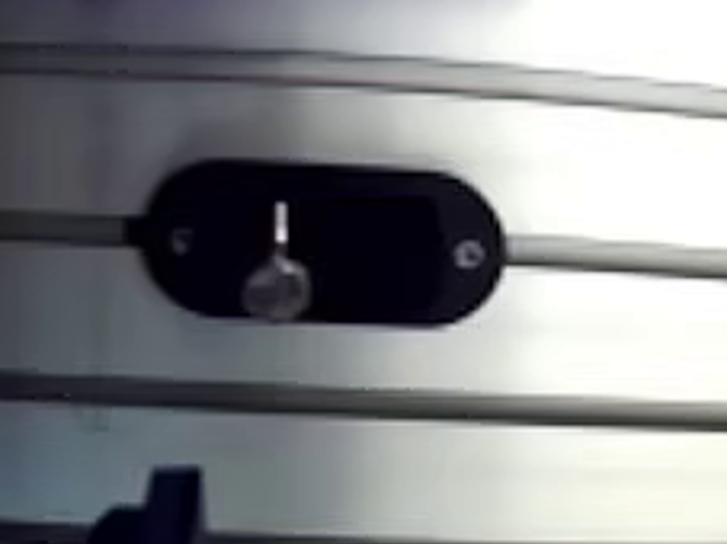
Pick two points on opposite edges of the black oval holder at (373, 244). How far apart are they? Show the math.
Physical span ≈ 4.5 cm
Edge pixels: (312, 320), (318, 163)
Span in pixels = sqrt((318 - 312)^2 + (320 - 163)^2) = 157 px
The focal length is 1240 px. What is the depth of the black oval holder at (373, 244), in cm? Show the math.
Distance = focal length * physical span / span in pixels = 1240 * 4.5 / 157 = 35.5 cm
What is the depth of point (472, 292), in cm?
35.4
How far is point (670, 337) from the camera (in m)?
0.369
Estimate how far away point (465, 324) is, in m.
0.368
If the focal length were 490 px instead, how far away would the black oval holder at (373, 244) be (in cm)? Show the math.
Distance = focal length * physical span / span in pixels = 490 * 4.5 / 157 = 14.0 cm
